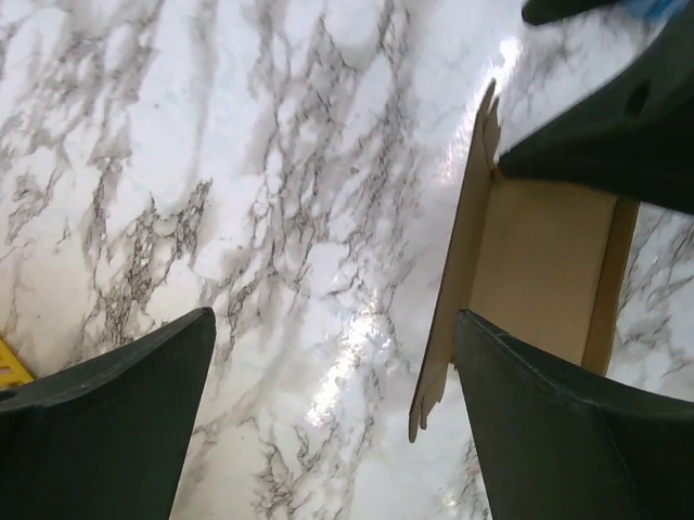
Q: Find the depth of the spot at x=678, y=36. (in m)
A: Somewhere near 0.093 m.
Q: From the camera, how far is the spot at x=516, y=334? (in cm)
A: That's 28.7 cm.
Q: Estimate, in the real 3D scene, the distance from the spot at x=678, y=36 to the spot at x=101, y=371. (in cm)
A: The distance is about 14.5 cm.
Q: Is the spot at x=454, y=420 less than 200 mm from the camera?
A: no
